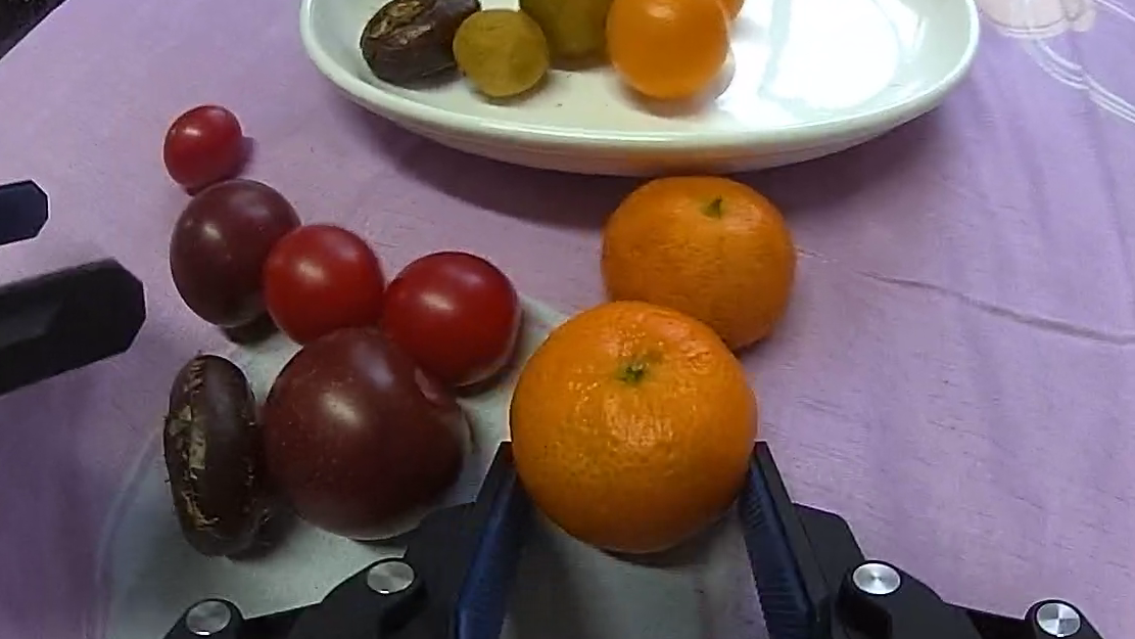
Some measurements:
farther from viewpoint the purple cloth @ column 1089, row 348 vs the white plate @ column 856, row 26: The white plate
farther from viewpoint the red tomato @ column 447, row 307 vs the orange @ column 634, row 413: The red tomato
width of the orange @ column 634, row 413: 0.04 m
